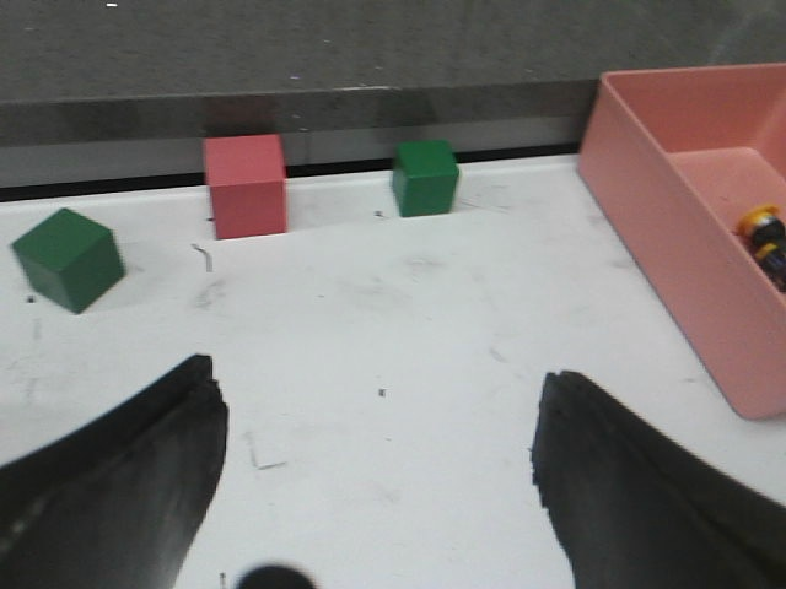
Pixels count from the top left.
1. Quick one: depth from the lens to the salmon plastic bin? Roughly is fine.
64 cm
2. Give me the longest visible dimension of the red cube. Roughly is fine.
8 cm
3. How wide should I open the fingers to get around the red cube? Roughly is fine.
6 cm
